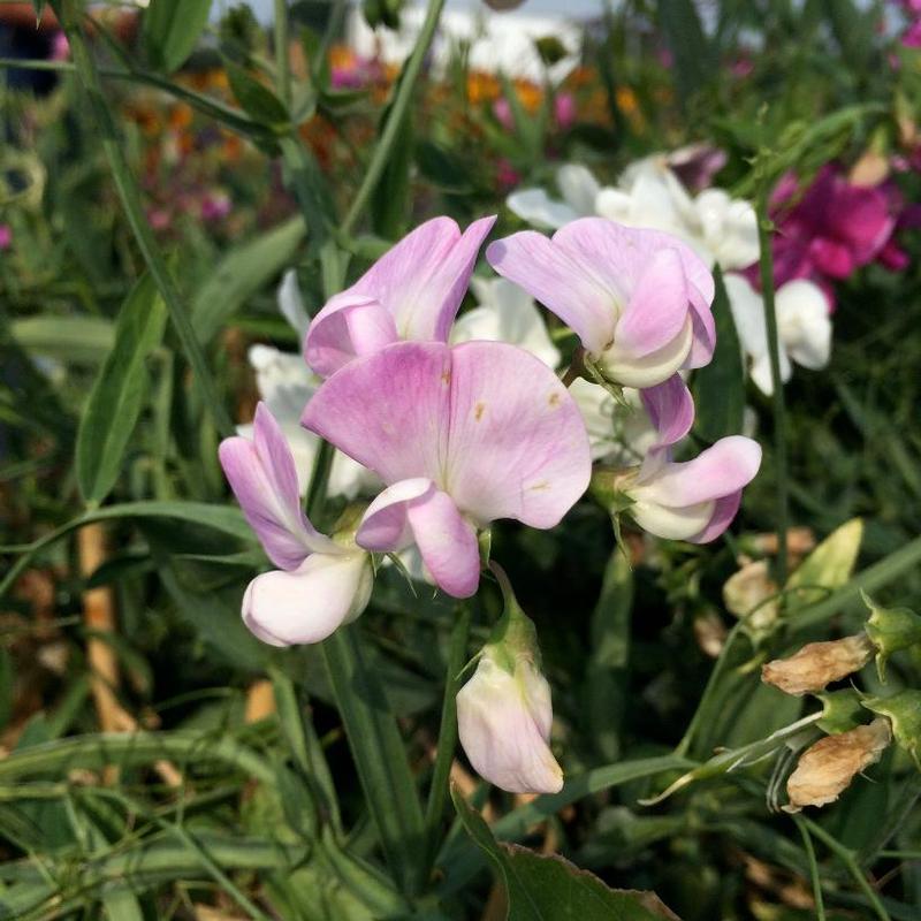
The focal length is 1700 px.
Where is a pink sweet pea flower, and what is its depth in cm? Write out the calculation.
Pixel: (454, 446)
Edge pixels: (306, 409), (587, 480)
Size in pixels = sqrt((587 - 306)^2 + (480 - 409)^2) = 290 px
Physical size ≈ 2.8 cm
Depth = focal length * physical size / size in pixels = 1700 * 2.8 / 290 = 16.4 cm
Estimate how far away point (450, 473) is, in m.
0.17
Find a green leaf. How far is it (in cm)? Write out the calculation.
Pixel: (377, 753)
Edge pixels: (340, 629), (411, 887)
Size in pixels = sqrt((411 - 340)^2 + (887 - 629)^2) = 268 px
Physical size ≈ 3.4 cm
Depth = focal length * physical size / size in pixels = 1700 * 3.4 / 268 = 21.6 cm
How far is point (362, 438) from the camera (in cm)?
16.6
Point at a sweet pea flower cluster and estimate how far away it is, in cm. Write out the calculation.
Pixel: (478, 439)
Edge pixels: (266, 641), (680, 241)
Size in pixels = sqrt((680 - 266)^2 + (641 - 241)^2) = 576 px
Physical size ≈ 5.9 cm
Depth = focal length * physical size / size in pixels = 1700 * 5.9 / 576 = 17.4 cm
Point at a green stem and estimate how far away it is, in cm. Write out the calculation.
Pixel: (775, 382)
Edge pixels: (765, 182), (785, 583)
Size in pixels = sqrt((785 - 765)^2 + (583 - 182)^2) = 401 px
Physical size ≈ 5.2 cm
Depth = focal length * physical size / size in pixels = 1700 * 5.2 / 401 = 22.0 cm
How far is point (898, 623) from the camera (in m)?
0.18
